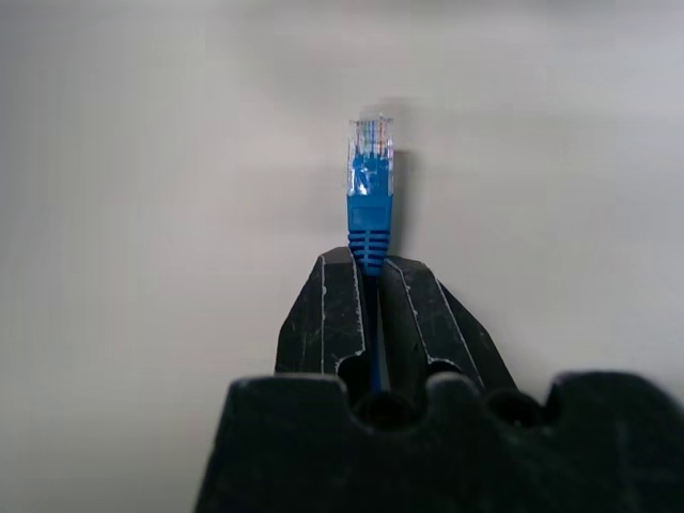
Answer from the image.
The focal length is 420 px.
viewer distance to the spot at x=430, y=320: 7.9 centimetres
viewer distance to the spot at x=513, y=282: 10.3 centimetres
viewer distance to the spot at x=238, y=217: 11.1 centimetres
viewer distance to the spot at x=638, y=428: 5.4 centimetres
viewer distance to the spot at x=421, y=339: 7.0 centimetres
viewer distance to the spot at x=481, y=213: 10.9 centimetres
